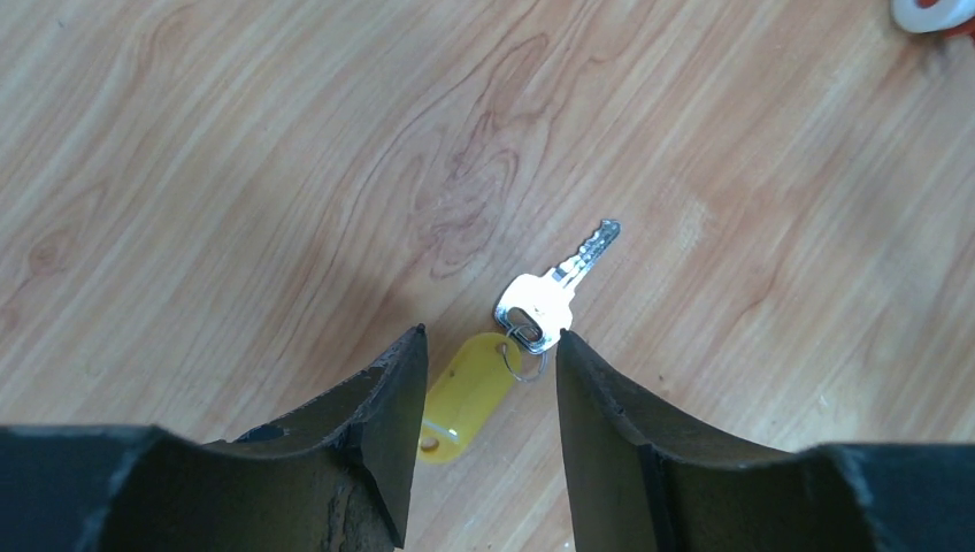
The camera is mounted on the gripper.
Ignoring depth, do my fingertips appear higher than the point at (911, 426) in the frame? yes
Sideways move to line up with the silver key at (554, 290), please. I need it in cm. right: 2.1 cm
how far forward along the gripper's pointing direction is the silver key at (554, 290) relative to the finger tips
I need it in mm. 22 mm
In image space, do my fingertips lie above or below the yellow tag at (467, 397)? above
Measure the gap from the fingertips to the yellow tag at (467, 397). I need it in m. 0.023 m
